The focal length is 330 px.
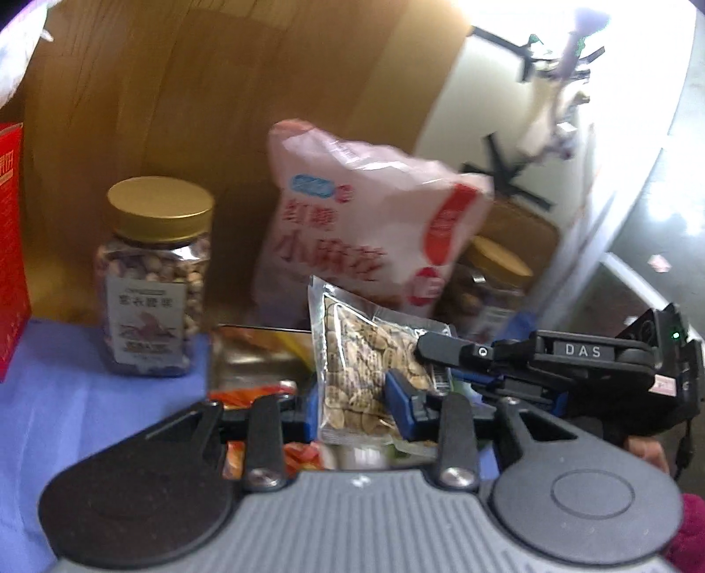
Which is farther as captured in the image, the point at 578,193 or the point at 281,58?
the point at 578,193

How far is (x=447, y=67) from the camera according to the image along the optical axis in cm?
27.0

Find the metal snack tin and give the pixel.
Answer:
(255, 357)

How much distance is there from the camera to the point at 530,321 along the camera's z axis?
0.569 m

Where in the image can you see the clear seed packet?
[374,374]

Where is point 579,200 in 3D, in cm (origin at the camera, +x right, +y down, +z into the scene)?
(41.5, -19.3, 50.1)

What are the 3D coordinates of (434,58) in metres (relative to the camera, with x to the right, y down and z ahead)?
(0.074, -0.245, 0.258)

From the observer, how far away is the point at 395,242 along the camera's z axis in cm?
29.8

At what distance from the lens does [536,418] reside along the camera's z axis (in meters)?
0.082

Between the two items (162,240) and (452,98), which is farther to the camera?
(452,98)

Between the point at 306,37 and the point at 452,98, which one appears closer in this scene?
the point at 306,37

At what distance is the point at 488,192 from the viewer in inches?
12.95

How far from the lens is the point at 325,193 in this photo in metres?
0.259

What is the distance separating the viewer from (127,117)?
190 mm

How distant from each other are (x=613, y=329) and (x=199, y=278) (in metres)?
0.631

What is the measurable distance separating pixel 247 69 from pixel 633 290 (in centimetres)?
64.2

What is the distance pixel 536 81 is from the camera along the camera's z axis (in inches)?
12.13

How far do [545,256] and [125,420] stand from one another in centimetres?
64.2

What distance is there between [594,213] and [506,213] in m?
0.255
